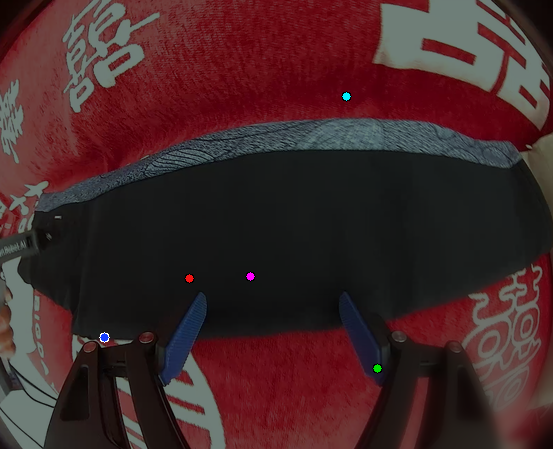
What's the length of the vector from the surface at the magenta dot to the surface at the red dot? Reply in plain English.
It's about 0.045 meters.
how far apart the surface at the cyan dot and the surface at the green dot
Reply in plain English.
Best guess: 0.211 meters.
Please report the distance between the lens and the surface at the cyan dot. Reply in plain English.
The surface at the cyan dot sits about 0.174 meters away.
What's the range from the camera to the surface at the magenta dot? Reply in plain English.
About 0.133 meters.
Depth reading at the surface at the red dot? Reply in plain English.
Around 0.139 meters.
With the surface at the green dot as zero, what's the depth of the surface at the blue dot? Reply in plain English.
Estimated 0.070 meters.
